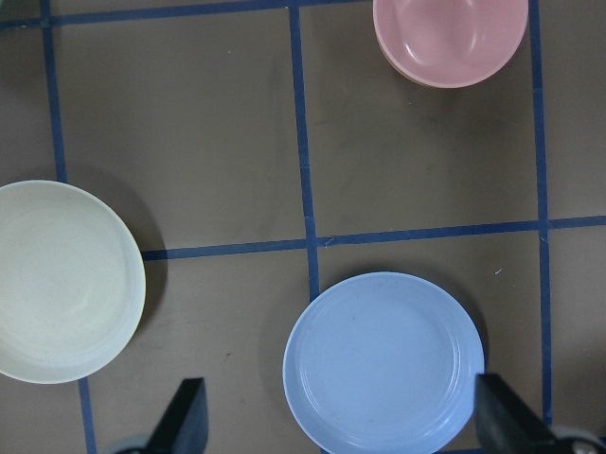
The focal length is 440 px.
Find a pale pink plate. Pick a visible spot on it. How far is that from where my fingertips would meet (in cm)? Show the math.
Where the fingertips would meet: pixel (337, 385), depth ≈ 16.0 cm
Pale pink plate: pixel (442, 43), depth ≈ 43.0 cm
Forward = object depth − fingertip depth = 43.0 − 16.0 = 27.0 cm
Right of the fingertips ≈ 12.3 cm
Down from the fingertips ≈ -23.8 cm
Distance = √(forward² + right² + down²) = √(27.0² + 12.3² + (-23.8)²) = 38.0 cm
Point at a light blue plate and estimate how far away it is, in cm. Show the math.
Pixel: (383, 357)
Edges: (283, 363), (483, 363)
Span in the image = 483 − 283 = 200 px
True span ≈ 20.5 cm
Depth = focal length × true span ÷ span in the image = 440 × 20.5 ÷ 200 = 45.1 cm
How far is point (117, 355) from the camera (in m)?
0.456
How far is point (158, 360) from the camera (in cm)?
45.8
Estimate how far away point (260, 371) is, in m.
0.461
